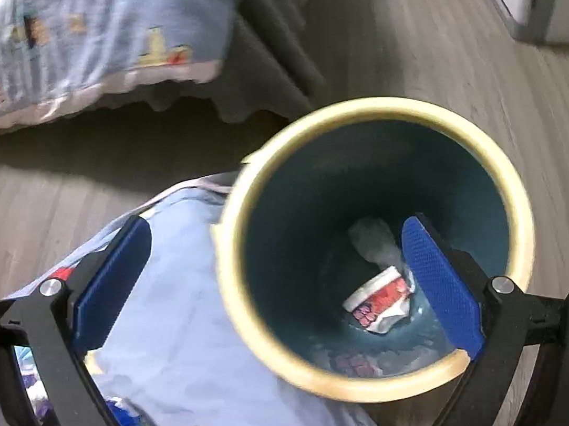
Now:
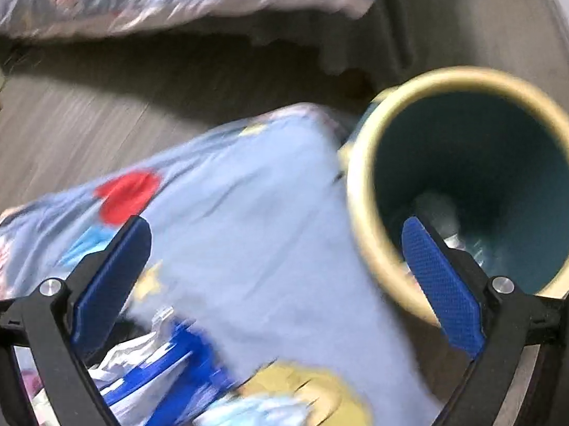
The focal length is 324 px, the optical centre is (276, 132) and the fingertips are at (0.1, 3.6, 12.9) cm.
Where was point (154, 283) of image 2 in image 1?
[94, 366]
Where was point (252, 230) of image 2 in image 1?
[155, 313]
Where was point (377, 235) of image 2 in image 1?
[253, 316]
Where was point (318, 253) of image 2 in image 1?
[211, 331]
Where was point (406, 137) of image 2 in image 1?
[299, 186]
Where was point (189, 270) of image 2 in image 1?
[116, 354]
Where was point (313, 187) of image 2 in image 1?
[197, 267]
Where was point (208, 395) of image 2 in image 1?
out of view
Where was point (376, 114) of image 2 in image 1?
[242, 182]
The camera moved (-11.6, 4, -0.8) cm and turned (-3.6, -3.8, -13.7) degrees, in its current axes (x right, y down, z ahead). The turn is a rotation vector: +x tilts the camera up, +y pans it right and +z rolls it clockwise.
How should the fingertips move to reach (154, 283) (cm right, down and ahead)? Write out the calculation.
Match in image 1: (94, 366)
Lens distortion: too large to triangulate
Estimated depth ≈ 28.0 cm
Right of the camera ≈ -12.1 cm
Down from the camera ≈ 15.1 cm
Offset = (right, down, depth) - fingertips = (-12.1, 15.1, 28.0) - (0.1, 3.6, 12.9) = (-12.2, 11.5, 15.1) cm
Between the fingers? no
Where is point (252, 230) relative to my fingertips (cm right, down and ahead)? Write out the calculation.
Match in image 1: (155, 313)
Lens distortion: too large to triangulate
Estimated depth ≈ 29.1 cm
Right of the camera ≈ -2.2 cm
Down from the camera ≈ 9.1 cm
Offset = (right, down, depth) - fingertips = (-2.2, 9.1, 29.1) - (0.1, 3.6, 12.9) = (-2.3, 5.5, 16.2) cm
Between the fingers? no
